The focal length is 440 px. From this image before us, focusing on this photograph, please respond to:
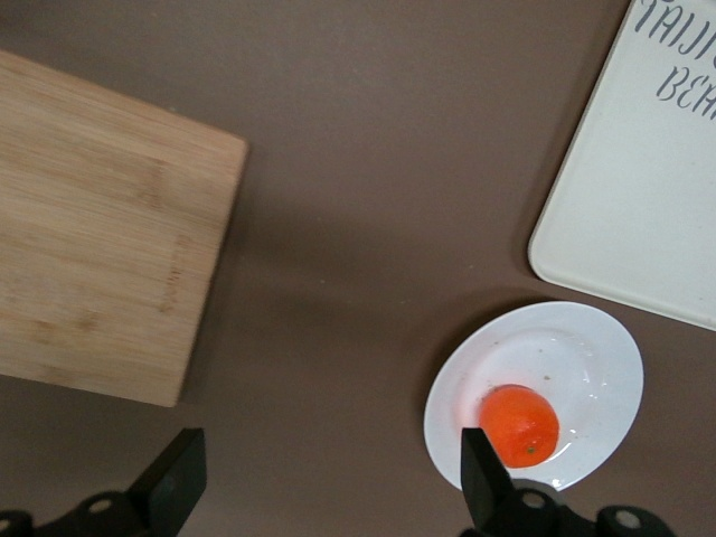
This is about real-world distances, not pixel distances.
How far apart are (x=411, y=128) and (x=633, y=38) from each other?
0.20 m

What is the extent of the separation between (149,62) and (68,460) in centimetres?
34.7

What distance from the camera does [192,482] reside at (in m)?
0.14

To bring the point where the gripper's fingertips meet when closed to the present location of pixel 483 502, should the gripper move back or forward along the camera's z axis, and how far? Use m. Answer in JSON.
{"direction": "back", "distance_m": 0.044}

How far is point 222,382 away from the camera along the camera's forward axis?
15.26 inches

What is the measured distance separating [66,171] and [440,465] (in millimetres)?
406

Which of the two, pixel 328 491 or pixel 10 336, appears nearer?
pixel 10 336

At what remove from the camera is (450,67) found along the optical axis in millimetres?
339

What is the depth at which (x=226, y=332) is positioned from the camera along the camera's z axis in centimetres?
37.4

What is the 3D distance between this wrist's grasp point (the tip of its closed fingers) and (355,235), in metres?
0.22

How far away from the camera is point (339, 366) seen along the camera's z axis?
1.320 feet

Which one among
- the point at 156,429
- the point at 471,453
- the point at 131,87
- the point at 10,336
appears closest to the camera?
the point at 471,453

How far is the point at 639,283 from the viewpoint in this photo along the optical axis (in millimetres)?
422

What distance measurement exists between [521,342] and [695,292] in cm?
18.9

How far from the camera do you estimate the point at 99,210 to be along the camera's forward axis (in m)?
0.32

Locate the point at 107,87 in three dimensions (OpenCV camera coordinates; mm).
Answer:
(-181, -132, 306)

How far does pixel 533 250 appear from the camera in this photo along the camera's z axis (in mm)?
389

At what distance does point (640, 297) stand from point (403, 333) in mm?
242

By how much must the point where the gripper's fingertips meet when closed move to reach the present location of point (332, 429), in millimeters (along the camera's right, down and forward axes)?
(-18, 89, 257)

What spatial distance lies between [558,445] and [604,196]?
0.867 ft

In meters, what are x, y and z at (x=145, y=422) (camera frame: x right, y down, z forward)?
(-0.194, 0.134, 0.387)

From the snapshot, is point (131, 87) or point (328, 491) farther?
point (328, 491)

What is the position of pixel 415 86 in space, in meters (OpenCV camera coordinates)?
(0.042, -0.146, 0.339)

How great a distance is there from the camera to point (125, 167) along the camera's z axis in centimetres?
30.9

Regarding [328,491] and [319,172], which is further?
[328,491]

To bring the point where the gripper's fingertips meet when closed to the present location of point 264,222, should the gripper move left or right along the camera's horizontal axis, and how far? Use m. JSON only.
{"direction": "left", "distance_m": 0.068}

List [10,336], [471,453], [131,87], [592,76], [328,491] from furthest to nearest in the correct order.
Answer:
[328,491] → [592,76] → [10,336] → [131,87] → [471,453]
